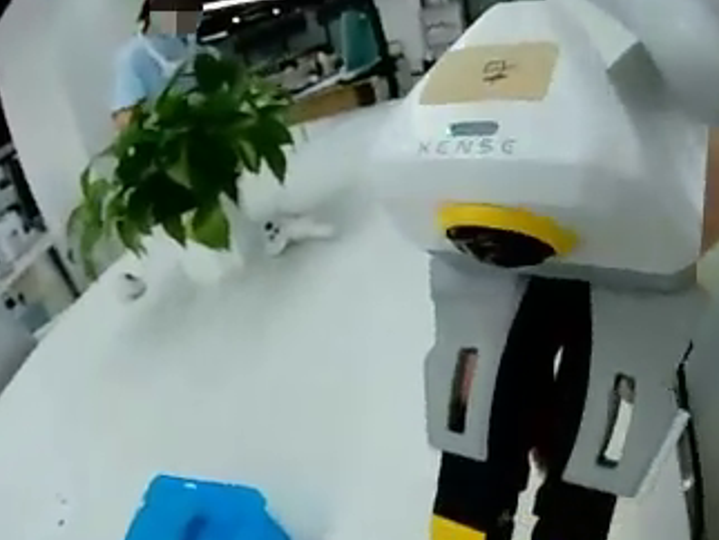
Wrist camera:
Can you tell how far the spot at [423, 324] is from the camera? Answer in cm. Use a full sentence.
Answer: Along the camera's viewing axis, the spot at [423, 324] is 45 cm out.
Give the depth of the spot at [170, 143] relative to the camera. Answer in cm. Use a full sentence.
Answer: Looking through the camera, the spot at [170, 143] is about 57 cm away.
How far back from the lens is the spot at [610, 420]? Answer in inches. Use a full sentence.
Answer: The depth of the spot at [610, 420] is 4 in.
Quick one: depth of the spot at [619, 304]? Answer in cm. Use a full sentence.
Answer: The camera sees the spot at [619, 304] at a depth of 11 cm.
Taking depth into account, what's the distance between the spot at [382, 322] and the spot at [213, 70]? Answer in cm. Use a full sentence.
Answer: The straight-line distance between the spot at [382, 322] and the spot at [213, 70] is 44 cm.
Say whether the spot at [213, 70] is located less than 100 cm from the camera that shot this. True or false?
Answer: true
